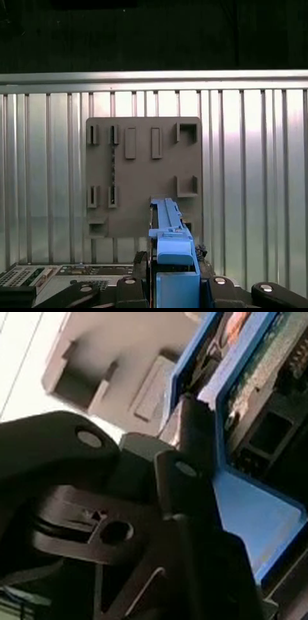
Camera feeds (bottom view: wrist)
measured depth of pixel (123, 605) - 101 mm
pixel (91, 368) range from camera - 458 mm
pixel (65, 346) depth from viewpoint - 452 mm
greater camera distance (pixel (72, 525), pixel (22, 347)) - pixel (22, 347)
